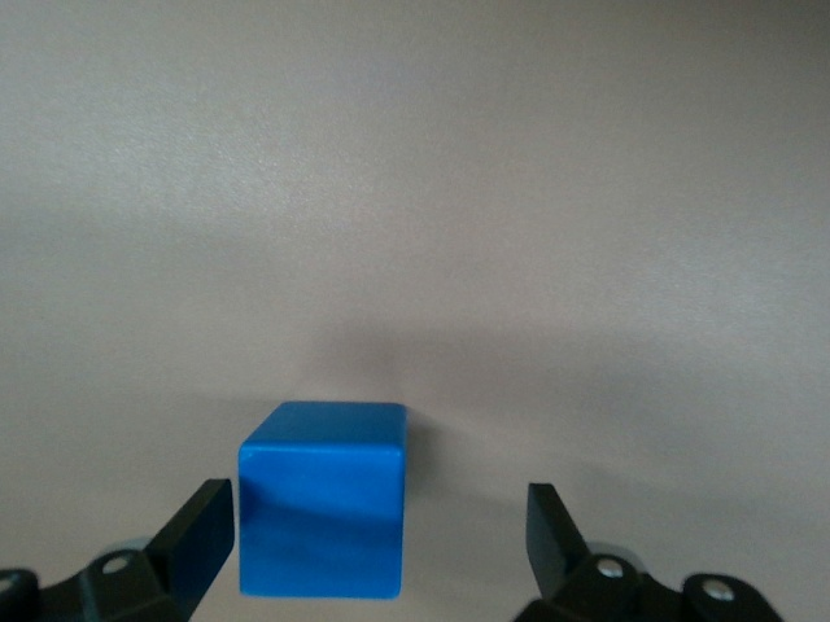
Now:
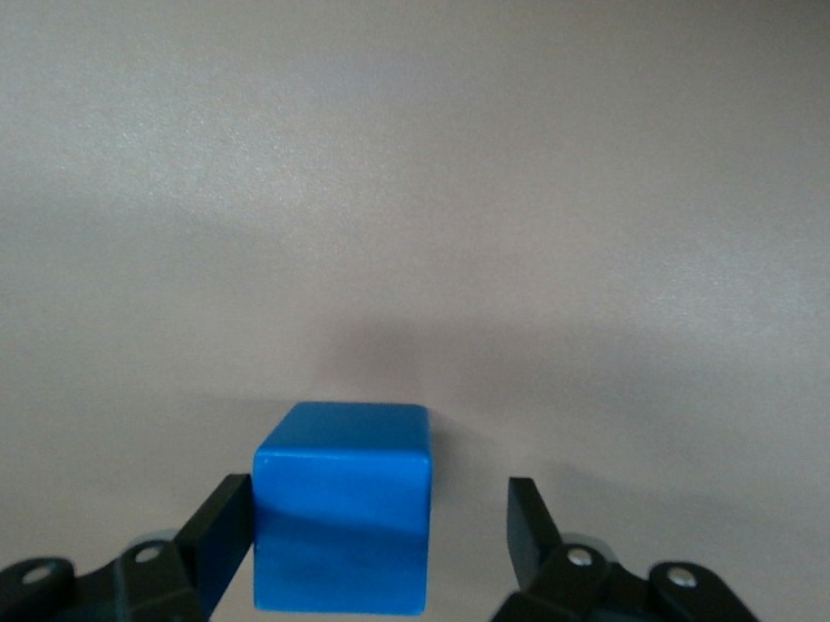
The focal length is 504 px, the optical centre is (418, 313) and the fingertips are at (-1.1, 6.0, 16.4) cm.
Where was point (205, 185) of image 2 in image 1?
[194, 197]
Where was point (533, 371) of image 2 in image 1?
[507, 370]
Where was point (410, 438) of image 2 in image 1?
[387, 433]
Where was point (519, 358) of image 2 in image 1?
[493, 358]
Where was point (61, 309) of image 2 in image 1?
[58, 315]
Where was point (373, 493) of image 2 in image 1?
[351, 484]
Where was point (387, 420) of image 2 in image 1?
[366, 417]
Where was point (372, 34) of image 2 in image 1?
[350, 54]
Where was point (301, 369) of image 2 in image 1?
[286, 371]
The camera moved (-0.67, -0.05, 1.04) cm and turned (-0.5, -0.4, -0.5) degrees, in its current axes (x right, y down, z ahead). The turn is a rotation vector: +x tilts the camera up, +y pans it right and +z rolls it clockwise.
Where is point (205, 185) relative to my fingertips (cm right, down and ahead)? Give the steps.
Match in image 1: (194, 197)
Lens distortion: small
Corrected for the turn = (194, 197) rotated by (0.5, 0.4, 0.5) degrees = (199, 191)
Shift in x = 199 − 205 = -6 px, too small to triangulate
Depth by eye ≈ 17.3 cm
Right of the camera = (x − centre x) × depth ÷ focal length = (205 − 418) × 17.3 ÷ 504 = -7.3 cm
Down from the camera = (y − centre y) × depth ÷ focal length = (185 − 313) × 17.3 ÷ 504 = -4.4 cm
Offset = (right, down, depth) − fingertips = (-7.3, -4.4, 17.3) − (-1.1, 6.0, 16.4) = (-6.2, -10.4, 0.9) cm
Between the fingers? no
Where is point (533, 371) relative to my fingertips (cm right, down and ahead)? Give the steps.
Match in image 1: (507, 370)
Lens distortion: small
Corrected for the turn = (507, 370) rotated by (0.5, 0.4, 0.5) degrees = (510, 366)
Shift in x = 510 − 533 = -23 px
Pixels from centre = 510 − 418 = 92 px
Depth = (focal length × move right − pixels from centre × move ahead) ÷ shift = (504 × (-0.67) − 92 × 1.04) ÷ (-23) = (-337.68 − 95.68) ÷ (-23) = -433.36 ÷ (-23) = 18.8 cm
Right of the camera = (x − centre x) × depth ÷ focal length = (533 − 418) × 18.8 ÷ 504 = 4.3 cm
Down from the camera = (y − centre y) × depth ÷ focal length = (371 − 313) × 18.8 ÷ 504 = 2.2 cm
Offset = (right, down, depth) − fingertips = (4.3, 2.2, 18.8) − (-1.1, 6.0, 16.4) = (5.4, -3.8, 2.4) cm
Between the fingers? no
